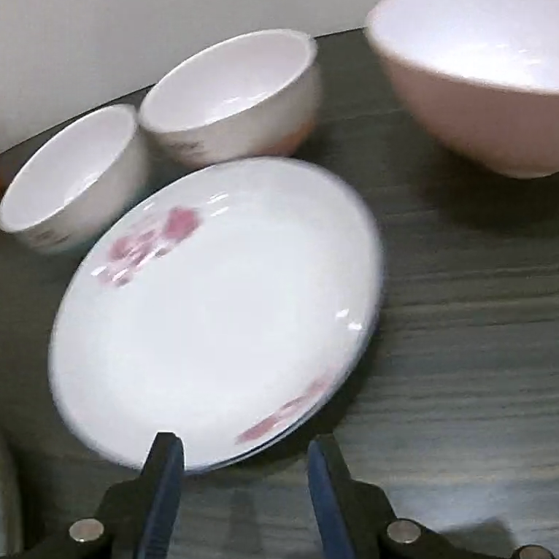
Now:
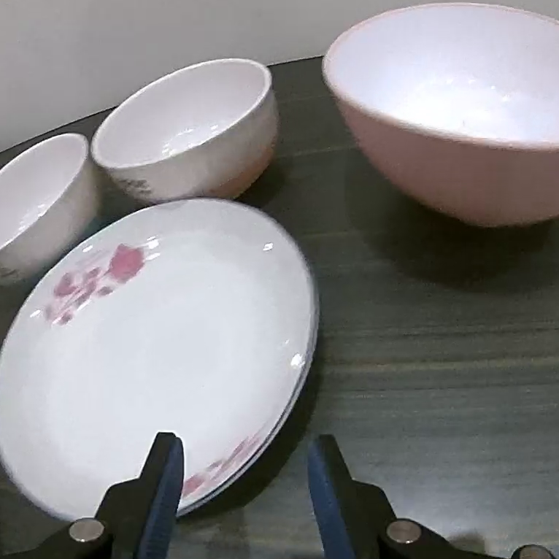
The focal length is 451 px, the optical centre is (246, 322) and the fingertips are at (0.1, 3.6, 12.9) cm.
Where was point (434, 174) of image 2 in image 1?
[480, 125]
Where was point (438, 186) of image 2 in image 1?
[483, 136]
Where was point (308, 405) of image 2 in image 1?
[374, 346]
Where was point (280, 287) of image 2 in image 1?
[340, 240]
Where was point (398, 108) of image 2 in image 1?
[446, 63]
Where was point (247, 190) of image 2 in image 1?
[296, 151]
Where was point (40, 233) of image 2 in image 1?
[92, 198]
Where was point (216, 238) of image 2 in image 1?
[273, 196]
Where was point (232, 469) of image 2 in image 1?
[303, 409]
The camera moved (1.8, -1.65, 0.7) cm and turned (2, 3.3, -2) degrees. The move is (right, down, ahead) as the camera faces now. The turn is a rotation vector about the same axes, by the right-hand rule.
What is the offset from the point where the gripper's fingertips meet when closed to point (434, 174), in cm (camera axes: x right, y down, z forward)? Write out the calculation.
Same point in image 1: (480, 125)
Lens distortion: too large to triangulate
Depth by eye ≈ 15.4 cm
Right of the camera ≈ 7.1 cm
Down from the camera ≈ -5.6 cm
Offset = (right, down, depth) - fingertips = (7.1, -5.6, 15.4) - (0.1, 3.6, 12.9) = (7.0, -9.2, 2.5) cm
Between the fingers? no
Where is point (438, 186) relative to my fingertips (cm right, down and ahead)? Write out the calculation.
Same point in image 1: (483, 136)
Lens distortion: too large to triangulate
Depth by eye ≈ 16.1 cm
Right of the camera ≈ 7.6 cm
Down from the camera ≈ -5.4 cm
Offset = (right, down, depth) - fingertips = (7.6, -5.4, 16.1) - (0.1, 3.6, 12.9) = (7.5, -9.0, 3.2) cm
Between the fingers? no
